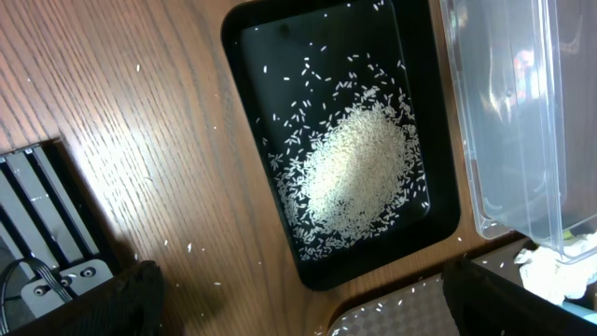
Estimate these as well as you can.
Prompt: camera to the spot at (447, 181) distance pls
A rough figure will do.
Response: 13 inches

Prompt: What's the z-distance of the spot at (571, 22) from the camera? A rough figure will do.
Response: 14 inches

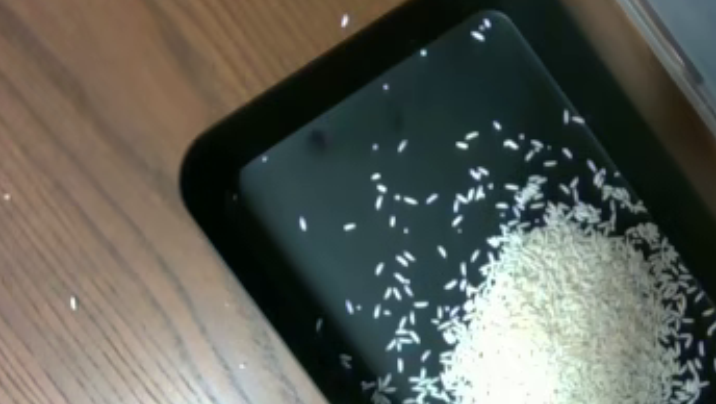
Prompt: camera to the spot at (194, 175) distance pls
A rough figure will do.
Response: 13 inches

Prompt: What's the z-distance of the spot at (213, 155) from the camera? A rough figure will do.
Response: 13 inches

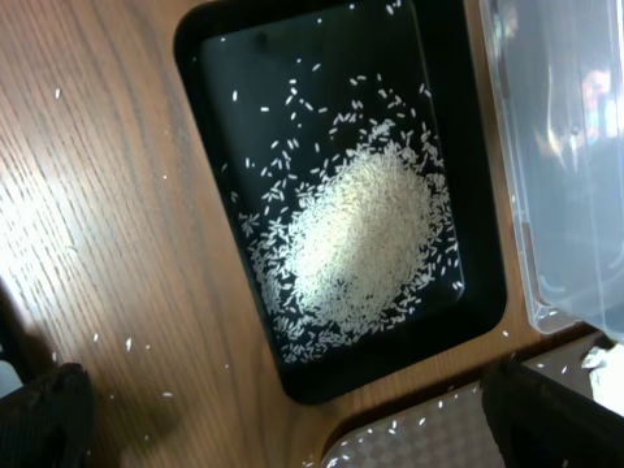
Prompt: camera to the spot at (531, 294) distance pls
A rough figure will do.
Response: 15 inches

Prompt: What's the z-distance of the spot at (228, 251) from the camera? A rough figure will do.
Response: 12 inches

